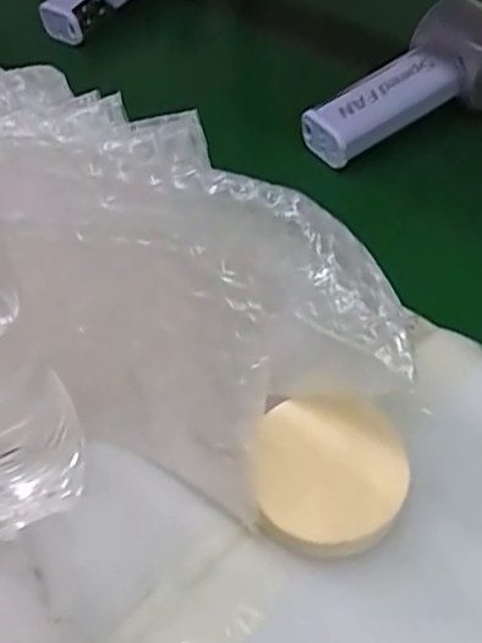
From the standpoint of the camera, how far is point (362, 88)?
1.532 ft

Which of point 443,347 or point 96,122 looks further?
point 443,347

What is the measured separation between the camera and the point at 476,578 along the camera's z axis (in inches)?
11.75

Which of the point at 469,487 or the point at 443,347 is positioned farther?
the point at 443,347

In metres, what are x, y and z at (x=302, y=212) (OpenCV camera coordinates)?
(0.023, -0.041, 0.281)

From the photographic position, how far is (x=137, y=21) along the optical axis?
0.61m

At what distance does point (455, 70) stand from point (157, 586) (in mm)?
362

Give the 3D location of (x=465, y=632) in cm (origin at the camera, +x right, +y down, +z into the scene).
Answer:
(8.4, 11.7, 28.9)

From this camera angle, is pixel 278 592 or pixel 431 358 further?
pixel 431 358

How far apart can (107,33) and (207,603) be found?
46.6 cm

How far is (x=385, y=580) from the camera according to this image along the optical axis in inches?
11.66

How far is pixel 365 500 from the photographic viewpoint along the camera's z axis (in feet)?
0.97

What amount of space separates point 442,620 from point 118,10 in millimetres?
514

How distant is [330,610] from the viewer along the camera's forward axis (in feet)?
0.94

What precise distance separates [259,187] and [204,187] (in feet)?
0.07

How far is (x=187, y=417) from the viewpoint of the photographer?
0.925 feet

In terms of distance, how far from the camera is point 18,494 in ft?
1.01

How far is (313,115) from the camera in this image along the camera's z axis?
18.10 inches

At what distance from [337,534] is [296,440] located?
0.04m

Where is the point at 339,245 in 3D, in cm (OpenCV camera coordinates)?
(3.7, -2.9, 28.2)

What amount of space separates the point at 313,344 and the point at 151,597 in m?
0.12

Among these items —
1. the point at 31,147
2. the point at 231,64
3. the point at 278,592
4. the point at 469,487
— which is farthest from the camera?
the point at 231,64

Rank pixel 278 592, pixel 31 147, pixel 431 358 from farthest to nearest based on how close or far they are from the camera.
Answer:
pixel 431 358
pixel 278 592
pixel 31 147
